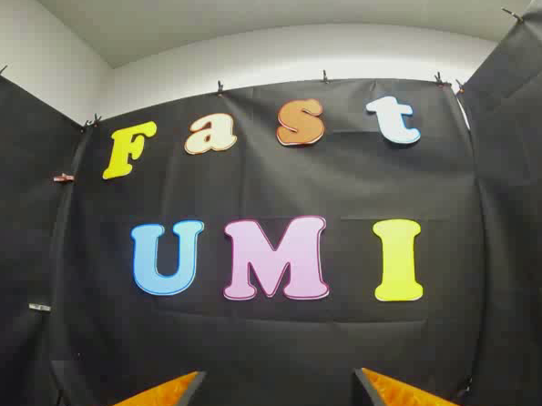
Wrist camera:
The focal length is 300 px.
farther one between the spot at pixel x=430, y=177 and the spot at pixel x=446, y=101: the spot at pixel x=446, y=101
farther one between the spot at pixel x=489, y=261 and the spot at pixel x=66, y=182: the spot at pixel x=66, y=182
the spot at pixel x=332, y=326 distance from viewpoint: 84.6 cm
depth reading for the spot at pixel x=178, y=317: 94.9 cm
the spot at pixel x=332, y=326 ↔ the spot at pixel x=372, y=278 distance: 22.0 cm
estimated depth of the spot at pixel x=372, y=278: 89.6 cm
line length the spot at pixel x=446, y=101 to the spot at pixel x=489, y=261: 89.8 cm
